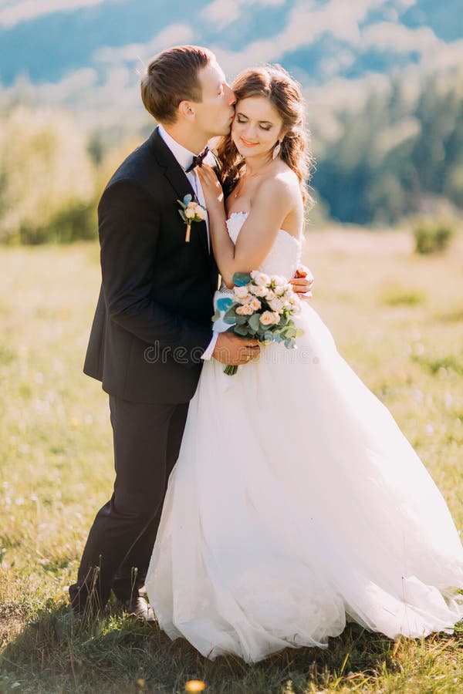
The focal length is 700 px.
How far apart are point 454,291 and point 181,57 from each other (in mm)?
12291

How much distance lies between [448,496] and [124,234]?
273cm

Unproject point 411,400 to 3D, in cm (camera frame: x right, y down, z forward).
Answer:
(168, 50, 648)

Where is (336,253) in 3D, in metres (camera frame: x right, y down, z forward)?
(3.28, -2.94, 21.88)

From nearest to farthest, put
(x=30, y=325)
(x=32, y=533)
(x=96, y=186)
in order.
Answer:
(x=32, y=533) < (x=30, y=325) < (x=96, y=186)

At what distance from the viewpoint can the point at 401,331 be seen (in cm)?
984

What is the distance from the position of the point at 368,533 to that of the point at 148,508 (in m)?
1.05

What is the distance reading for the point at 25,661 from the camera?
3.17 metres

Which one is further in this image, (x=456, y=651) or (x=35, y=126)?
(x=35, y=126)

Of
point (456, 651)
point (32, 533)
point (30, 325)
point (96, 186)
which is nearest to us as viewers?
point (456, 651)

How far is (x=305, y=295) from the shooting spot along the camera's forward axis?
358cm

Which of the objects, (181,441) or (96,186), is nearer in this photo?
(181,441)

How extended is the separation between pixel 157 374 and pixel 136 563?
3.76 feet

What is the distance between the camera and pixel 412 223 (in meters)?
22.8

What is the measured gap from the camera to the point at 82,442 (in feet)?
20.2

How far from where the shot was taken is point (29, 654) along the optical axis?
10.5 feet

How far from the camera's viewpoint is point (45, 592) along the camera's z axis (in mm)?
3723

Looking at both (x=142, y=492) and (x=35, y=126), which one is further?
(x=35, y=126)

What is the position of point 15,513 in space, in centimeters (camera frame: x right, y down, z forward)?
(-149, 115, 478)

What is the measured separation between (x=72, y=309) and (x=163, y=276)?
9.16 m

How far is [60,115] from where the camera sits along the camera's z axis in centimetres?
3048

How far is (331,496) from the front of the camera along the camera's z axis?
322 cm

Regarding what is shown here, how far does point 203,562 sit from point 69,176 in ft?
93.6
